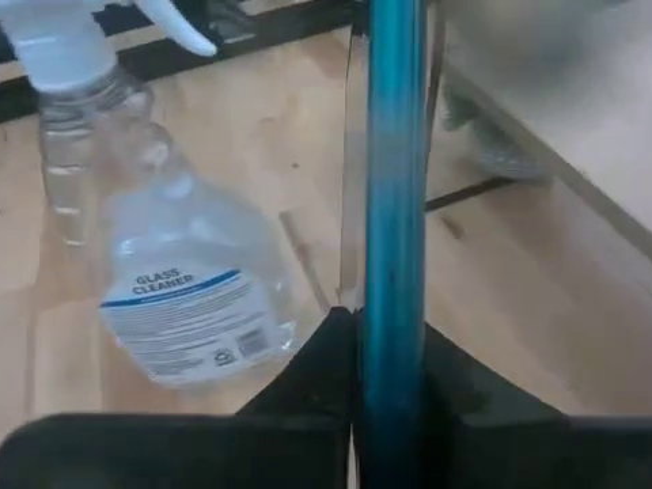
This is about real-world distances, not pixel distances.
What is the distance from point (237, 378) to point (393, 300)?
10.69 inches

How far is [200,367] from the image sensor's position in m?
0.267

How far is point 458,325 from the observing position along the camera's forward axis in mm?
326

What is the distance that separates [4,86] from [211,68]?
0.913 feet

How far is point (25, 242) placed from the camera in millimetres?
424

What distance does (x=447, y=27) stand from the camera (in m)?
0.290

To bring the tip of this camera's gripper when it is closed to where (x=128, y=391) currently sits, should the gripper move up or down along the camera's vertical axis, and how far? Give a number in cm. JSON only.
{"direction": "down", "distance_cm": 8.7}

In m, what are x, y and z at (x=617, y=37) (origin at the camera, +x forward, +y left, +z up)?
(0.288, -0.192, 0.137)

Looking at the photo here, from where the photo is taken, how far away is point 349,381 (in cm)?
6.7

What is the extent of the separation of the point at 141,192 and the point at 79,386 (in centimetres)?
19.7

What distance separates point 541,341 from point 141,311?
0.267 metres

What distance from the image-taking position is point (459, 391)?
6.3 centimetres

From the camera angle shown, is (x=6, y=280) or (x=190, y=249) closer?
(x=190, y=249)

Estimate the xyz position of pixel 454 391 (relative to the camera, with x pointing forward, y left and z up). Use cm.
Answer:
(6.3, -1.9, -2.1)

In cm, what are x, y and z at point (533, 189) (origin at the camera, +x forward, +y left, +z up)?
(41.1, -19.4, 5.2)

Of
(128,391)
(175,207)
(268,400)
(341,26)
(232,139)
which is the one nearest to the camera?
(268,400)

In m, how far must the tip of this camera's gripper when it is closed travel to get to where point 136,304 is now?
0.164

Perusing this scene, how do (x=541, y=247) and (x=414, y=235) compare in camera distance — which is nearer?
(x=414, y=235)

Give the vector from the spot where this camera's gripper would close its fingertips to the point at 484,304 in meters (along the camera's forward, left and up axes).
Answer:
(0.227, -0.111, -0.027)

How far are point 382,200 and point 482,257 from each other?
1.049 ft

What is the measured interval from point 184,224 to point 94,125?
0.194 ft

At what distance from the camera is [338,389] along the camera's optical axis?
0.063 meters

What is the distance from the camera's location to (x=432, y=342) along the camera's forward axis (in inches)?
3.18

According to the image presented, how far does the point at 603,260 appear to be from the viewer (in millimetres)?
352

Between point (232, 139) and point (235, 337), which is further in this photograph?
point (232, 139)

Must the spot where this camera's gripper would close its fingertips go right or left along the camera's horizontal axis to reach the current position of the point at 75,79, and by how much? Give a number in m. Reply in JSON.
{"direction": "left", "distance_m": 0.110}

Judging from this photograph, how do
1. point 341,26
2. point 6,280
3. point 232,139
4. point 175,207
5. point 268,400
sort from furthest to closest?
point 341,26
point 232,139
point 6,280
point 175,207
point 268,400
